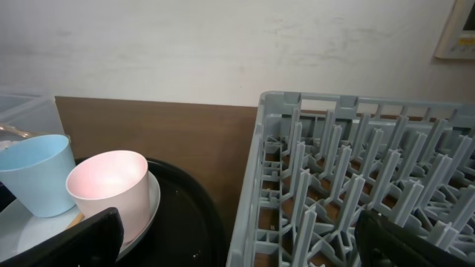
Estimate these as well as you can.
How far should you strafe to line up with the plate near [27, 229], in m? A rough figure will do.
0.25 m to the left
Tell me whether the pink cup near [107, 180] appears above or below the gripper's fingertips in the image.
above
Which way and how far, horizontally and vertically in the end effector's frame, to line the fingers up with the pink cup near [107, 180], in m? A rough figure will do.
0.15 m to the left and 0.09 m down
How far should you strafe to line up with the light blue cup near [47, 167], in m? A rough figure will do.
0.21 m to the left
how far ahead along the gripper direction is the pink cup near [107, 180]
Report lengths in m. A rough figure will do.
approx. 0.15 m
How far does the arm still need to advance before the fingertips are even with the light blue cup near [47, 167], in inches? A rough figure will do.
approx. 6 in
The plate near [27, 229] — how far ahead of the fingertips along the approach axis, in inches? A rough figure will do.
approx. 5 in
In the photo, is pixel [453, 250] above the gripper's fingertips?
no
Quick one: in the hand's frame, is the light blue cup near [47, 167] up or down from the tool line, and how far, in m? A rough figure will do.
0.07 m down
